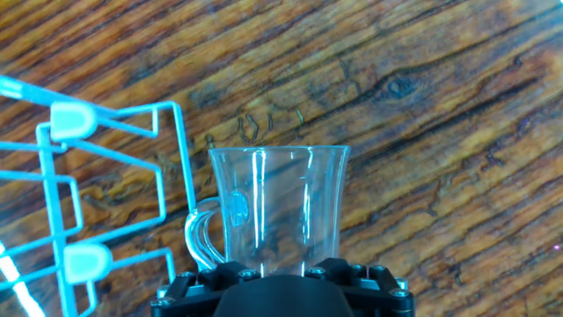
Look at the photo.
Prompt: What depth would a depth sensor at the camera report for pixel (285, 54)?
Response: 36.5 centimeters

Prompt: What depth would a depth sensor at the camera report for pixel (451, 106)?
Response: 35.3 centimeters

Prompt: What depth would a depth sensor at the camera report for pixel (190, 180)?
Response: 36.6 centimeters

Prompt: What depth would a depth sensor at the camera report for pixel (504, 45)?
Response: 35.1 centimeters

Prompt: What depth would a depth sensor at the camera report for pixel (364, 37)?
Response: 36.0 centimeters

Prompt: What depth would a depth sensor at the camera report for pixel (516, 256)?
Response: 34.6 centimeters

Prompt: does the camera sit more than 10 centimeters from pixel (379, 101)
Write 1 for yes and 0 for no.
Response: 1

